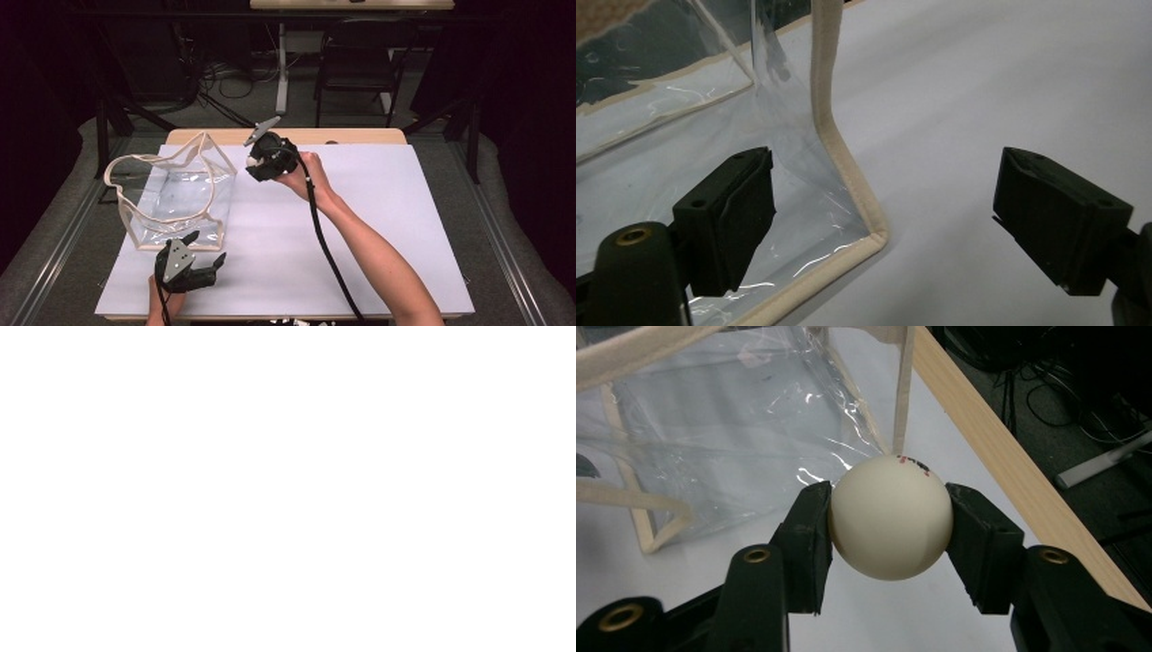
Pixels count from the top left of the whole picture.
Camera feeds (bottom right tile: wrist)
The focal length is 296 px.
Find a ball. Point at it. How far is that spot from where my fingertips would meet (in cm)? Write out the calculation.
Where the fingertips would meet: pixel (886, 506), depth ≈ 11.2 cm
Ball: pixel (891, 518), depth ≈ 7.8 cm
Ahead = object depth - fingertip depth = 7.8 - 11.2 = -3.4 cm
Right of the fingertips ≈ -0.1 cm
Down from the fingertips ≈ 0.1 cm
Distance = √(ahead² + right² + down²) = √((-3.4)² + (-0.1)² + 0.1²) = 3.4 cm
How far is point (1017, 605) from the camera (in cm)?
7.0
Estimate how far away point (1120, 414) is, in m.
1.453
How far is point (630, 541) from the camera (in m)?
0.243
